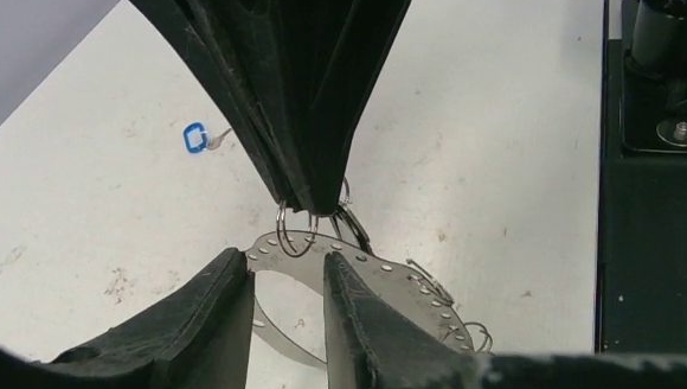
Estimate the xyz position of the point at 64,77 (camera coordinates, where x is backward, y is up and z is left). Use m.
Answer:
(-0.688, 0.164, 0.392)

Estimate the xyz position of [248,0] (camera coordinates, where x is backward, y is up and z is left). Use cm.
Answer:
(-11.8, 4.5, 2.2)

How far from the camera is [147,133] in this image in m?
0.549

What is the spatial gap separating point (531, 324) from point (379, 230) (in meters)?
0.124

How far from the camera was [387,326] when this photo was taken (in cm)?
8.9

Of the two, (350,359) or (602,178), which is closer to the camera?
(350,359)

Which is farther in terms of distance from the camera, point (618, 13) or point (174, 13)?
point (618, 13)

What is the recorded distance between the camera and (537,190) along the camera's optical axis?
1.259 feet

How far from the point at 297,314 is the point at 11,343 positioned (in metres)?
0.248

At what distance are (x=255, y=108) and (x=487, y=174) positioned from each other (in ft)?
0.962

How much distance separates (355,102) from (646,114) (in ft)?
1.060

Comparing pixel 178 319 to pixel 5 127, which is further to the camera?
pixel 5 127

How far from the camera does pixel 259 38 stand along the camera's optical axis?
124mm

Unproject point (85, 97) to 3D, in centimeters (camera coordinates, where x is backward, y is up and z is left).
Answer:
(-63.6, 12.5, 33.3)

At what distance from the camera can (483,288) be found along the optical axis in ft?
1.119

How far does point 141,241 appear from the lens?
441mm

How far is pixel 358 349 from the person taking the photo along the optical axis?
0.077m

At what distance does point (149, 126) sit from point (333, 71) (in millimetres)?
465

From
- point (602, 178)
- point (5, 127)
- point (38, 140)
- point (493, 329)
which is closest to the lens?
point (493, 329)

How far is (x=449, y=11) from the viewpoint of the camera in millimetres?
565

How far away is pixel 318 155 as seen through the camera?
15.4 centimetres

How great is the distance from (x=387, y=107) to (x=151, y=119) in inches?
10.72

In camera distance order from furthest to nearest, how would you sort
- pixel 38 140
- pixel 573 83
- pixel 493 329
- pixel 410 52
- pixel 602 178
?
1. pixel 38 140
2. pixel 410 52
3. pixel 573 83
4. pixel 602 178
5. pixel 493 329
